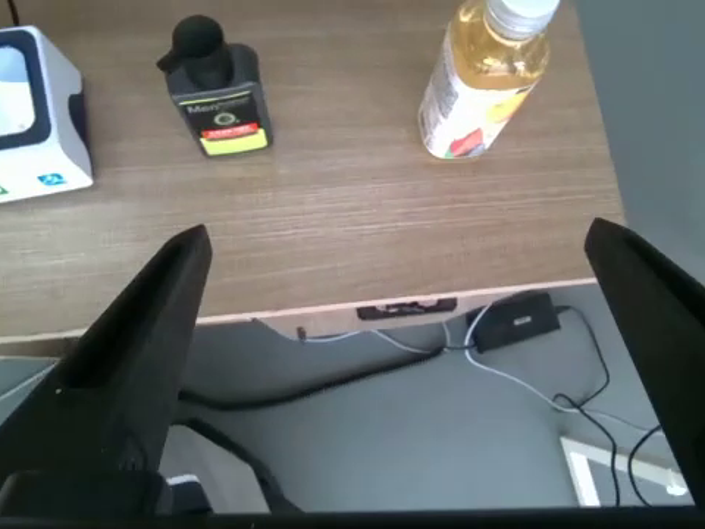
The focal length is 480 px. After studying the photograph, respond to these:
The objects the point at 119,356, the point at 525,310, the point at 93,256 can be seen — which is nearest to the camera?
the point at 119,356

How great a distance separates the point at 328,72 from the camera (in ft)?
1.461

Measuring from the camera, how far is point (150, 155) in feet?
1.356

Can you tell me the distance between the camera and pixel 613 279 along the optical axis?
0.110 m

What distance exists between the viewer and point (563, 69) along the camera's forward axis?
1.508 ft

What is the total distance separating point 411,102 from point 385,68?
1.66 inches

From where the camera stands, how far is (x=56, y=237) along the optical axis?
1.278 ft

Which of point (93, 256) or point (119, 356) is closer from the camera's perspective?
point (119, 356)

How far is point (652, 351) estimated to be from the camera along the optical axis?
96mm

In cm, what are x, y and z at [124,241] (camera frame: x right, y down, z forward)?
(-18.9, -1.9, 39.5)

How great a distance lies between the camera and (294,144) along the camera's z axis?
1.401 feet

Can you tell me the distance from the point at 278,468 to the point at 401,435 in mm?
291

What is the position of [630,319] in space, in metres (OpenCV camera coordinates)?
(0.061, 0.012, 0.104)

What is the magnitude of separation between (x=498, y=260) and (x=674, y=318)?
32.9 centimetres

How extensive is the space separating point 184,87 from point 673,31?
166.1 centimetres

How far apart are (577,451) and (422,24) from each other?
1031 millimetres

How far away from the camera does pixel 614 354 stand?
1.188 m

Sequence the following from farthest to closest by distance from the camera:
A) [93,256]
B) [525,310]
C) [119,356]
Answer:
[525,310]
[93,256]
[119,356]

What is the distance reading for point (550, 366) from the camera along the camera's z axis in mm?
1169

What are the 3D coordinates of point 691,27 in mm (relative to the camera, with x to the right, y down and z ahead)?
(1036, -727, 1437)

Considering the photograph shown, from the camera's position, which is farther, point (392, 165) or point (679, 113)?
point (679, 113)

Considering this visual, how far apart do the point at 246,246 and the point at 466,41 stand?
22.9 centimetres

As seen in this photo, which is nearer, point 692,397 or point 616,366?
point 692,397
